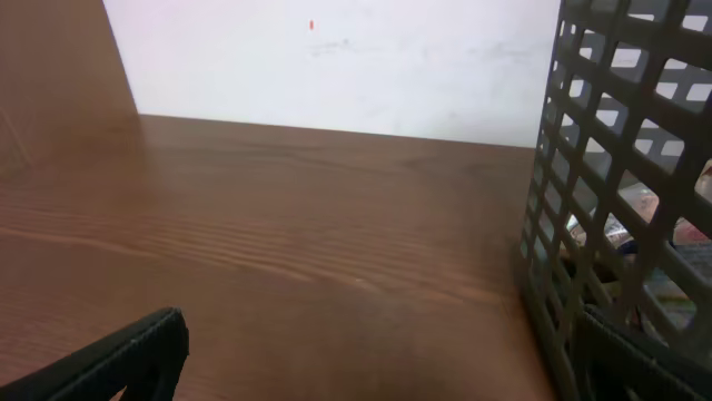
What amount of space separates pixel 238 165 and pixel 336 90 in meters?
0.204

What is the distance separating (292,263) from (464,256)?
17.1cm

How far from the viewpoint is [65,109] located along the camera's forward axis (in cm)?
54.3

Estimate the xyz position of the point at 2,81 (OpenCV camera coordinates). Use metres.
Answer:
(-0.457, -0.153, 0.461)

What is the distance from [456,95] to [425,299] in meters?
0.366

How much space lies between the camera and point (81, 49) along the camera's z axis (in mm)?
559

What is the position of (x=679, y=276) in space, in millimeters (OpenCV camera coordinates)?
(114, 27, 127)

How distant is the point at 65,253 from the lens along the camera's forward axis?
355mm

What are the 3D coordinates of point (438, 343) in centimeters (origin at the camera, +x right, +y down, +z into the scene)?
(6.2, 11.0, 27.9)

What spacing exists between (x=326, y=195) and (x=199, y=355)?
0.783 feet

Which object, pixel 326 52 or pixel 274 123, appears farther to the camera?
pixel 274 123

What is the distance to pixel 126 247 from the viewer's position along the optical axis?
0.365m

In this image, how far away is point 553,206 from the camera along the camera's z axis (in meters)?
0.239

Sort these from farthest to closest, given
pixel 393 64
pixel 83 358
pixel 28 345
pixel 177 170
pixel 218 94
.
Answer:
pixel 218 94 → pixel 393 64 → pixel 177 170 → pixel 28 345 → pixel 83 358

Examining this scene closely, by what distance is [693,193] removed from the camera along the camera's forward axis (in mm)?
121

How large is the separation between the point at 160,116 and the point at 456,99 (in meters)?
0.542

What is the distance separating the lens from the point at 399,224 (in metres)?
0.406

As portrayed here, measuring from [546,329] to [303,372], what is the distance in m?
0.175

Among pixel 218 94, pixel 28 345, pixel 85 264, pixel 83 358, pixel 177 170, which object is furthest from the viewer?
pixel 218 94

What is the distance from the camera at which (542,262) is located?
260mm

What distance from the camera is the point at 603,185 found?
17.5cm

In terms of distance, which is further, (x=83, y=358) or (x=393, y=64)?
(x=393, y=64)

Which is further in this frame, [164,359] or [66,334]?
[66,334]
